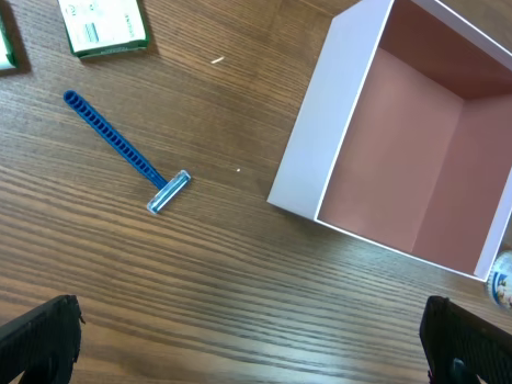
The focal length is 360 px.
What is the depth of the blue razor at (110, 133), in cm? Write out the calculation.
Real size ≈ 11.5 cm
Edge pixels: (67, 91), (173, 196)
Size in pixels = √((173 - 67)² + (196 - 91)²) = 149 px
Distance from the camera = focal length × real size / size in pixels = 360 × 11.5 / 149 = 27.8 cm
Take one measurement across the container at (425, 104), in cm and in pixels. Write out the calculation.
Real size ≈ 22.4 cm
Edge pixels: (375, 243), (458, 16)
Size in pixels = √((458 - 375)² + (243 - 16)²) = 242 px
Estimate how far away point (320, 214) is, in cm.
35.6
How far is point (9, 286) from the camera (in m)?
0.276
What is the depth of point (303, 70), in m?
0.337
